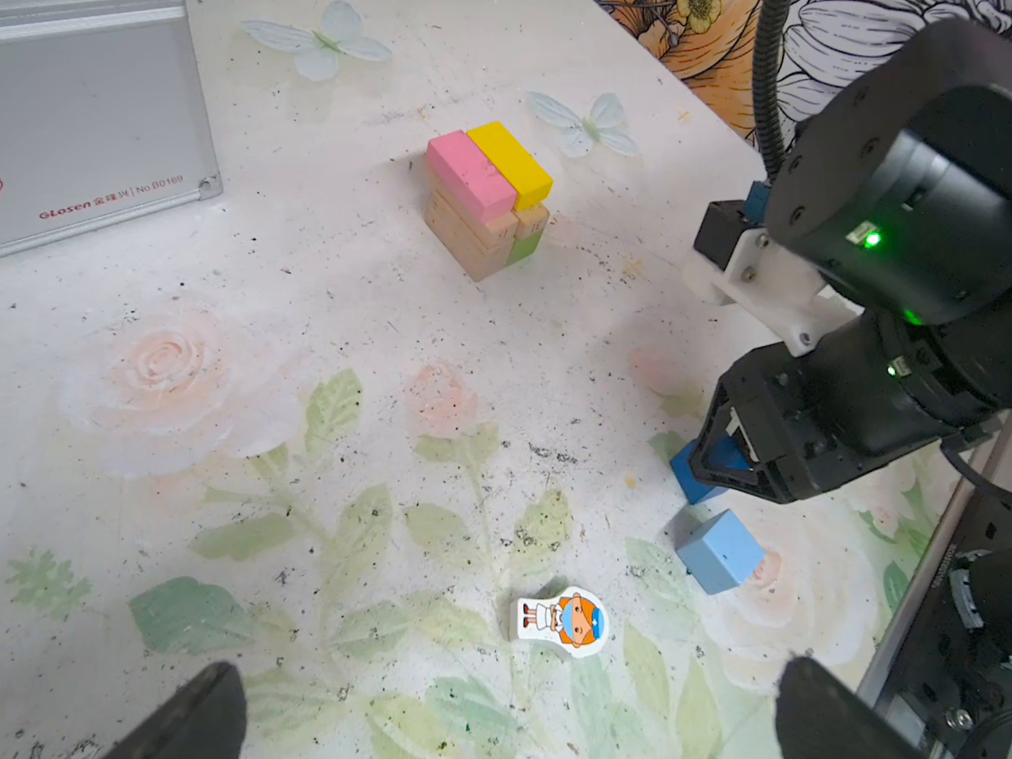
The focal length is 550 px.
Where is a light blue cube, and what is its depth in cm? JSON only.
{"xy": [722, 554], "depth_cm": 30.8}
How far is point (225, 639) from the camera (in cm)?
25.0
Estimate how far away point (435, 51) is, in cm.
50.3
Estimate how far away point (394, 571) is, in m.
0.283
